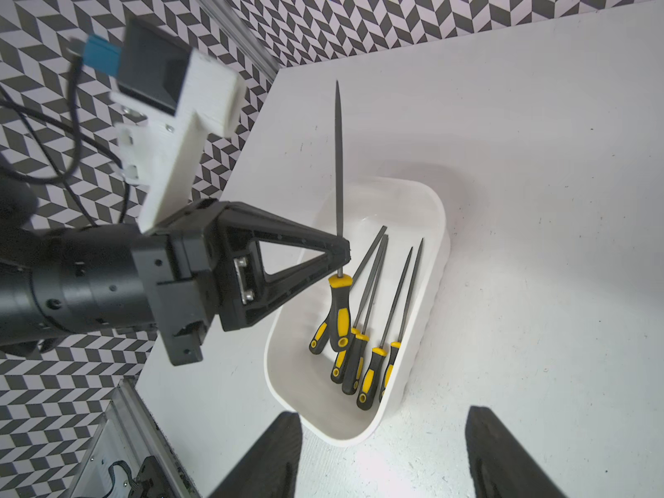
**Question:** Which one is more in the foreground, the surface at <88, 425> or the surface at <154, 98>?
**Answer:** the surface at <154, 98>

**Question:** Determine whether the surface at <128, 177> is positioned at a distance of less than 0.3 m from the camera. Return a boolean.
**Answer:** true

**Question:** The surface at <643, 382> and the surface at <311, 370>: which of them is farther from the lens?
**Answer:** the surface at <311, 370>

**Question:** Please give distance of the surface at <154, 98> from the surface at <88, 425>. Roughly is fine.
**Answer:** about 0.73 m

**Question:** I wonder if the surface at <638, 422> is further away from the camera than the surface at <412, 278>. Return a boolean.
**Answer:** false

**Question:** Find the distance between the surface at <412, 278> and the surface at <128, 177>. Roughly is fine.
**Answer:** about 0.25 m

